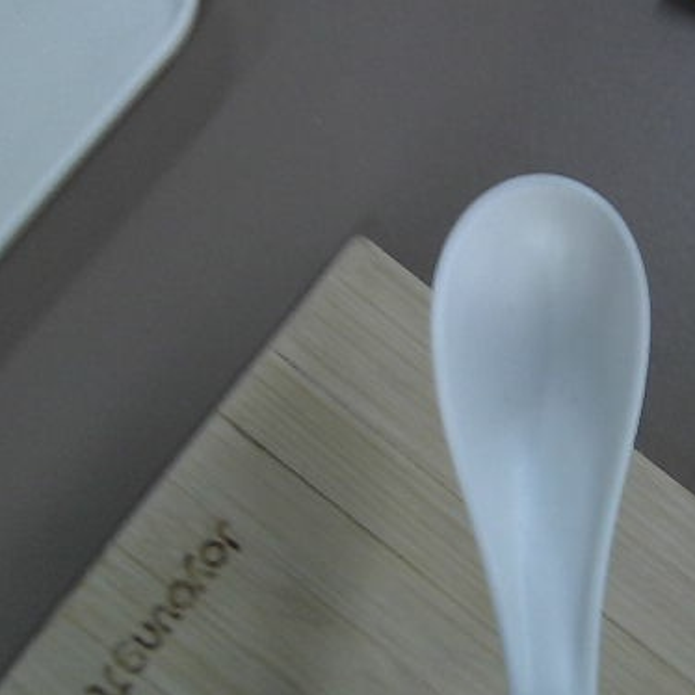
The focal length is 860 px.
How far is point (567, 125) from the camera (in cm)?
26.5
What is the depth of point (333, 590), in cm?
23.5
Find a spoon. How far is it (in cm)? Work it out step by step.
Location: (541, 309)
Opposite edges: (456, 464), (627, 464)
Apparent size = 627 - 456 = 171 px
Real size ~ 3.0 cm
Distance from the camera = focal length * real size / apparent size = 860 * 3.0 / 171 = 15.1 cm
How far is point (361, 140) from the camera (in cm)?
26.2
